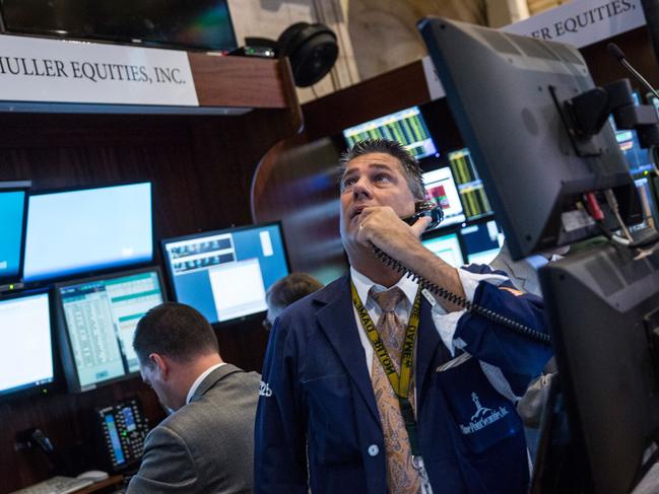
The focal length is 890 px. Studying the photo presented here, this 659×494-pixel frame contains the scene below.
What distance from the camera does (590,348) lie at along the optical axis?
1.01m

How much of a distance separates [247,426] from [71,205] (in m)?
1.46

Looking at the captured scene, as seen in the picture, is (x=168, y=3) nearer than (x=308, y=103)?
Yes

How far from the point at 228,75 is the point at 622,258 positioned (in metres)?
3.12

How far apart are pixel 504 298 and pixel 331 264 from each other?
3.72m

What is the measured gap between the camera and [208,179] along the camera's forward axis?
4.54 m

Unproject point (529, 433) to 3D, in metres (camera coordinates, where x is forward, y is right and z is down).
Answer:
(2.46, 0.55, 0.52)

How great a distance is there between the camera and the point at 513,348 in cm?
149

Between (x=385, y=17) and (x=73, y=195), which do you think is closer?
(x=73, y=195)

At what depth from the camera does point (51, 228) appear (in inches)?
137

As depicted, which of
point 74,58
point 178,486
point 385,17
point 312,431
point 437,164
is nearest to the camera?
point 312,431

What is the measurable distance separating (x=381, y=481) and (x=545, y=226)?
0.78m

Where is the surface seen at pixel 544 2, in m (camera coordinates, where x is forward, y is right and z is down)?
(9.38, 2.27, -2.58)

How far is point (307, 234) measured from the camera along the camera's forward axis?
5.03 m

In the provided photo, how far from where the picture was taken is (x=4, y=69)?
10.1 ft

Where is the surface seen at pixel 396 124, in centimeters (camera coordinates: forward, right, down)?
(548, 41, -76)

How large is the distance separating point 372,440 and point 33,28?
8.00 ft

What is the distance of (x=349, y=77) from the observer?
705cm

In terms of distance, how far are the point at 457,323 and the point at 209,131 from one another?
325cm

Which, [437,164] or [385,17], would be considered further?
[385,17]

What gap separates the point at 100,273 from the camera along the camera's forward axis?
3.70 metres

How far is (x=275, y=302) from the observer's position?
3.62 m

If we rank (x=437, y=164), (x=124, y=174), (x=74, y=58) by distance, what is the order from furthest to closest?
(x=437, y=164)
(x=124, y=174)
(x=74, y=58)
